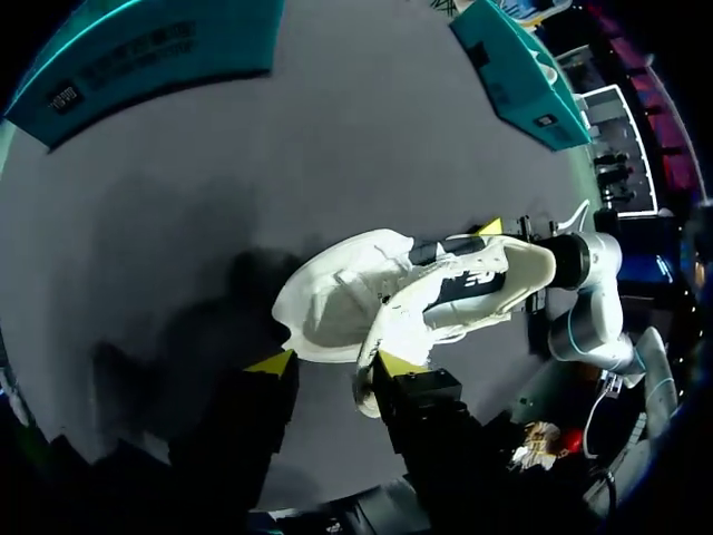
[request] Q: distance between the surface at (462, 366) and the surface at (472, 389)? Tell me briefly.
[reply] ~0.068 metres
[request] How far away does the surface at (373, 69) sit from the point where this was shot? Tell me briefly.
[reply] Depth: 0.231 metres.
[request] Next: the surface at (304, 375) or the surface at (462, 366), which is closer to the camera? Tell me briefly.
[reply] Looks like the surface at (304, 375).
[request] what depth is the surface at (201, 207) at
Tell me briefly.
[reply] Depth: 0.182 metres.
